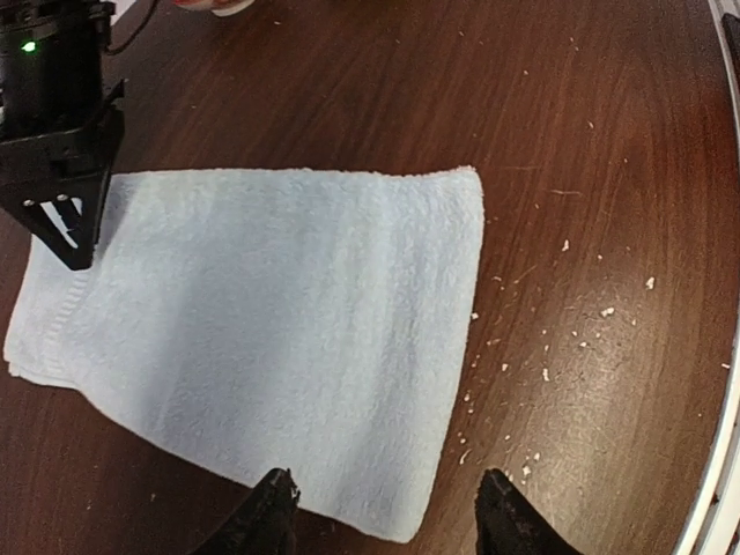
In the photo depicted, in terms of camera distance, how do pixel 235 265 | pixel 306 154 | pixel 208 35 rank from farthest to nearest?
pixel 208 35 → pixel 306 154 → pixel 235 265

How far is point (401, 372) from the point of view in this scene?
0.575ft

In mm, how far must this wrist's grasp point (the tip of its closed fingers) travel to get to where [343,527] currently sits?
101

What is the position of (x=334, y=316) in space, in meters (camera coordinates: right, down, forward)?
(-0.022, 0.013, 0.190)

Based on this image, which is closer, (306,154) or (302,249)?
(302,249)

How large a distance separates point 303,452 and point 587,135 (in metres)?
0.242

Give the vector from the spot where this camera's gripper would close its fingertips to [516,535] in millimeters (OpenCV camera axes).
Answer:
(25, -6, -32)

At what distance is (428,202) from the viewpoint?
0.652 feet

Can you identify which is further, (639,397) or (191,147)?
(191,147)

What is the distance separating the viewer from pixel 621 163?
0.196 metres

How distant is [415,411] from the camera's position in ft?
0.559

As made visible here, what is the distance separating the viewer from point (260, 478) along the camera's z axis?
0.176 meters

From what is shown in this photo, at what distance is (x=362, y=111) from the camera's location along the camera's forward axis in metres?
0.232

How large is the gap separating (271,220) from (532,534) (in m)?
0.195

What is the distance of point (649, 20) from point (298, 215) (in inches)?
13.40

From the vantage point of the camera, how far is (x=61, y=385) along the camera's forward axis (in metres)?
0.212

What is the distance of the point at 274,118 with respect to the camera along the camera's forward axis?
0.243m

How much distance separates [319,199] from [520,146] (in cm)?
12.1

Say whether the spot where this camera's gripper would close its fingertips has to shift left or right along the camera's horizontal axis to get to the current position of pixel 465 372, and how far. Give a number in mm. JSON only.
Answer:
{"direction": "right", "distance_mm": 40}

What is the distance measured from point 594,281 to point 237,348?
0.190 meters

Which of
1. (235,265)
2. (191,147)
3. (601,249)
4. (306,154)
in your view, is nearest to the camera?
(601,249)

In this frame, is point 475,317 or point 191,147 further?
point 191,147

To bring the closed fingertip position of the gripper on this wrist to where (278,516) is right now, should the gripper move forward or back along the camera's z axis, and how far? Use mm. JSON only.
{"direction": "back", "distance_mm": 20}

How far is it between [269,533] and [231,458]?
13.0 centimetres

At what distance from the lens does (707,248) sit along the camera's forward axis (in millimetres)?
174

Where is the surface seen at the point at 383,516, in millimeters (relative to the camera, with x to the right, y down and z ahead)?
(2, 106, 161)

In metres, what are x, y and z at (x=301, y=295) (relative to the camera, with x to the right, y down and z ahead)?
(-0.040, 0.003, 0.197)
